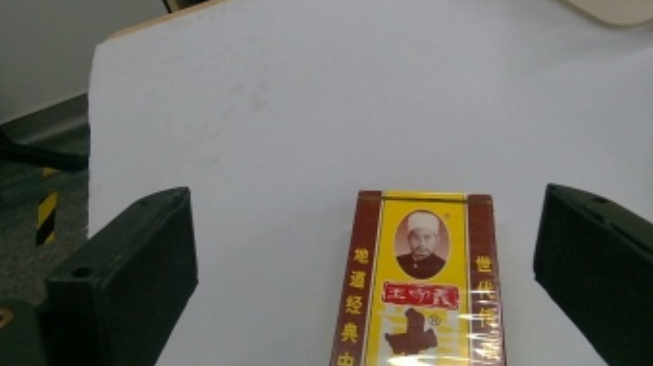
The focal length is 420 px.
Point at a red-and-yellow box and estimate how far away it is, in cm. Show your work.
Pixel: (418, 355)
Endpoints: (341, 302), (499, 302)
Size in the image = 499 - 341 = 158 px
Real size ≈ 5.7 cm
Depth = focal length * real size / size in the image = 420 * 5.7 / 158 = 15.2 cm
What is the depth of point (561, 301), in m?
0.089
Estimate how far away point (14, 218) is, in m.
1.144
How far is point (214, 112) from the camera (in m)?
0.292
